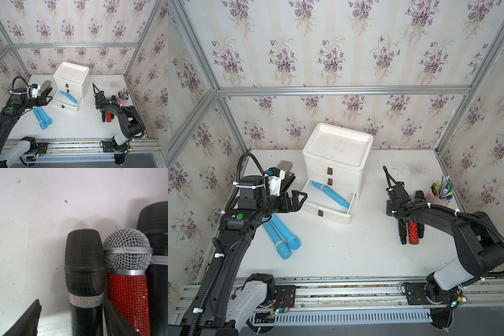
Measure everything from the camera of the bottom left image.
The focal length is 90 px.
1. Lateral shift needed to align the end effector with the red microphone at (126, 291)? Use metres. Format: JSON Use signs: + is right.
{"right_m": 0.054}
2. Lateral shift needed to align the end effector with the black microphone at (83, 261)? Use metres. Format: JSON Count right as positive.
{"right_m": 0.011}
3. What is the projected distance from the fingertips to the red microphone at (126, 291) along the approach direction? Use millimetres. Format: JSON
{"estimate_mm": 5}
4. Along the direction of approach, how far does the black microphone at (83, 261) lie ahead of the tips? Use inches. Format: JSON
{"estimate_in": 0.6}
